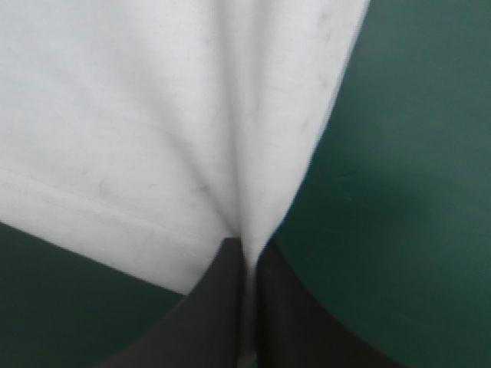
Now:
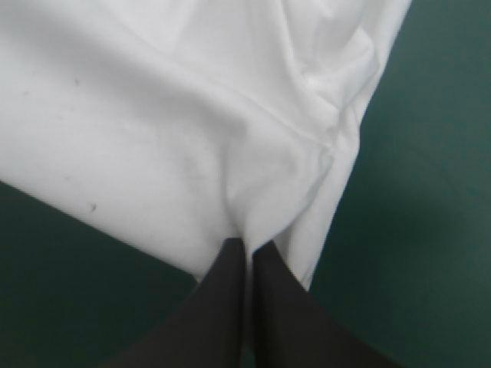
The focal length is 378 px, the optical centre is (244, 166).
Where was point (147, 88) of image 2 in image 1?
out of view
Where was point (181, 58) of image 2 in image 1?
out of view
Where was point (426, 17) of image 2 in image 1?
out of view
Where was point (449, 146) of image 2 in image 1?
out of view
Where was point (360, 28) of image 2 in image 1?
out of view
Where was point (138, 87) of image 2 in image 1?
out of view
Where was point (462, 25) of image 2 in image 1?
out of view
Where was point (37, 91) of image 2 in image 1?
out of view
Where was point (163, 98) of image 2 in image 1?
out of view
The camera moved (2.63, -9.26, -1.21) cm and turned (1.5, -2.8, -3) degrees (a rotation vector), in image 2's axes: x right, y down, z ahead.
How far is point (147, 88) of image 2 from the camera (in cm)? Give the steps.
Same point in image 1: out of view, so can't triangulate
Estimated depth ≈ 14.0 cm
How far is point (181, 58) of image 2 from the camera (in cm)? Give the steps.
Same point in image 1: out of view, so can't triangulate
Estimated depth ≈ 14.0 cm
